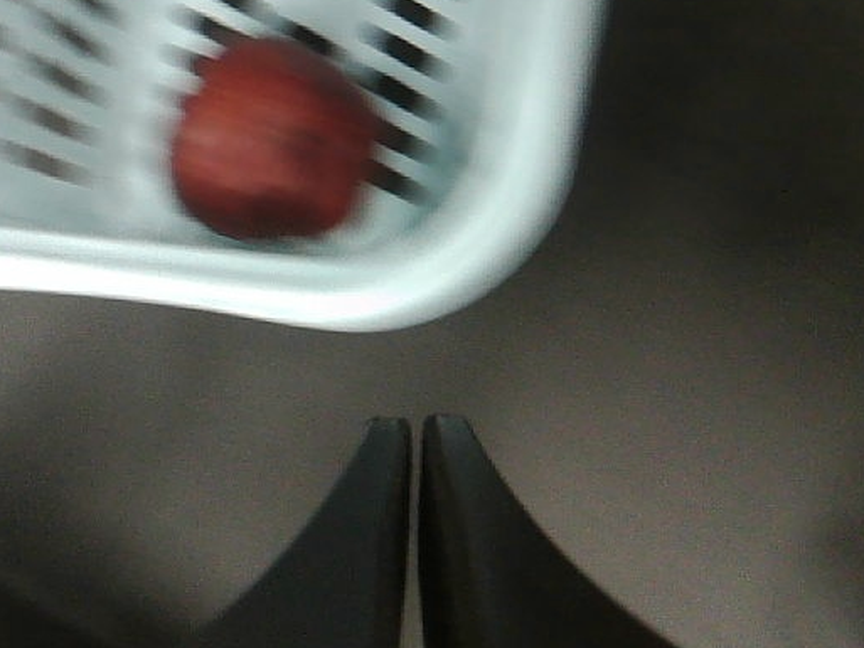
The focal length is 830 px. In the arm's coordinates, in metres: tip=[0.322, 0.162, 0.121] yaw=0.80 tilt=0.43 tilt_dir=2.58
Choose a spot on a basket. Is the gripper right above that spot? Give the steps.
Basket: pixel (46, 21)
Going straight down, the gripper lands at: (455, 373)
Error right in the picture ≈ -0.135 m
Error up in the picture ≈ 0.120 m
Picture right, in the arm's axes = (cos(yaw), sin(yaw)) = (cos(0.80), sin(0.80)) = (0.697, 0.717)
Picture up, in the arm's axes = (-sin(yaw), cos(yaw)) = (-0.717, 0.697)
Move = error right * picture right + error up * picture up = -0.135 * (0.697, 0.717) + 0.120 * (-0.717, 0.697) = (-0.180, -0.013) m
New position = tip + move = (0.322, 0.162) + (-0.180, -0.013) = (0.142, 0.149) m
Length of the move = sqrt((-0.180)^2 + (-0.013)^2) = 0.180 m
Lined up (within 0.02 m)? 0.180 >= 0.02, so no
